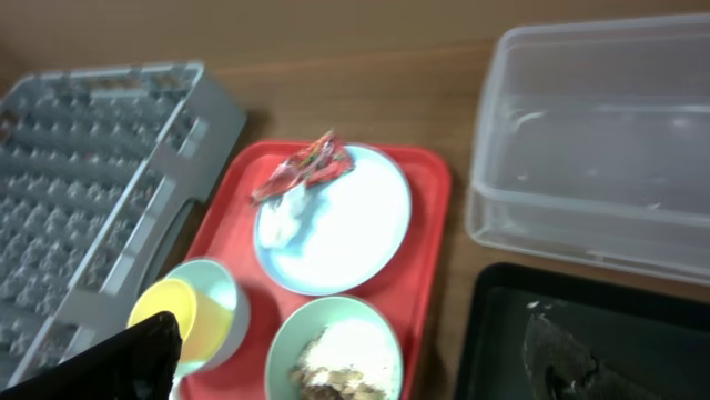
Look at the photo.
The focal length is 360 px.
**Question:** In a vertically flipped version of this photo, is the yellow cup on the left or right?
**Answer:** left

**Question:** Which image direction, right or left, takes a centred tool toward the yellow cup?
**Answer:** left

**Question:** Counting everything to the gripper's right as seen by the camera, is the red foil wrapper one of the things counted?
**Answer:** no

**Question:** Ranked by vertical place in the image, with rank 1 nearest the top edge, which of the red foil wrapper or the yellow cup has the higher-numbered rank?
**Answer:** the yellow cup

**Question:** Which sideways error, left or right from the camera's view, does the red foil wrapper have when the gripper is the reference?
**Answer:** left

